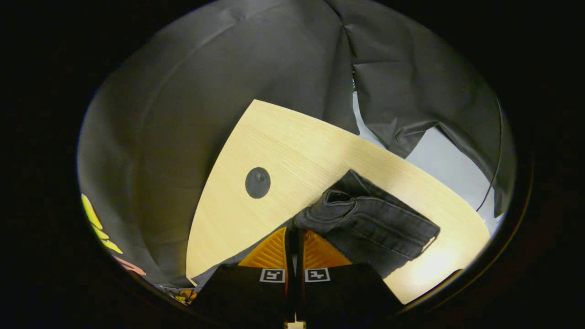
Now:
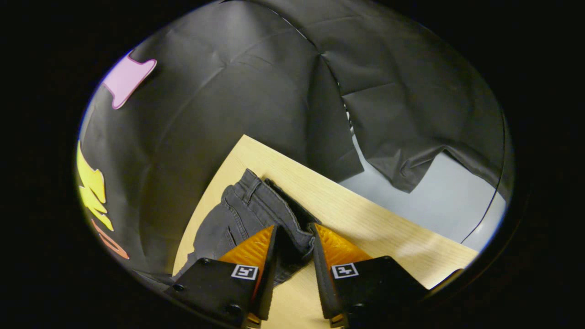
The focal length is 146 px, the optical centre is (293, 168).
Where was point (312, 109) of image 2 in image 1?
[328, 74]
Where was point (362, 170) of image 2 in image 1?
[358, 132]
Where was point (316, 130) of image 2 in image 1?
[327, 95]
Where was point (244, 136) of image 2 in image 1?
[255, 101]
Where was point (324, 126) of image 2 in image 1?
[334, 92]
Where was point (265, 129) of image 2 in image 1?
[281, 94]
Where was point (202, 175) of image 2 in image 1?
[203, 158]
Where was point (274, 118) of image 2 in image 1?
[293, 81]
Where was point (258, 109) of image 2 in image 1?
[276, 70]
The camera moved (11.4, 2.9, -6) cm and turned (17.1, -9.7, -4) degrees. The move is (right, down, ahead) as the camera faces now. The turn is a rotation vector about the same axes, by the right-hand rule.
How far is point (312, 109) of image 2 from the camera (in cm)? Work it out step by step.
Match in image 1: (328, 74)
Lens distortion: too large to triangulate
Depth by eye ≈ 43.5 cm
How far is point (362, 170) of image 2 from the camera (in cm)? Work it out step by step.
Match in image 1: (358, 132)
Lens distortion: too large to triangulate
Depth by eye ≈ 87.4 cm
